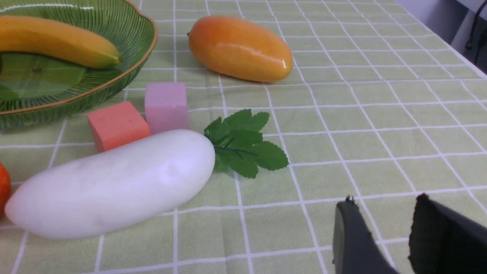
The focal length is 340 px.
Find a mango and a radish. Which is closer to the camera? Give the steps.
Mango: pixel (240, 47), depth ≈ 35.4 cm
Radish: pixel (114, 184), depth ≈ 20.3 cm
Depths: 20.3 < 35.4
Closer to the camera: radish
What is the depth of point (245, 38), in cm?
35.7
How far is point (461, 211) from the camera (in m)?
0.276
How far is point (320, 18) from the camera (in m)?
0.522
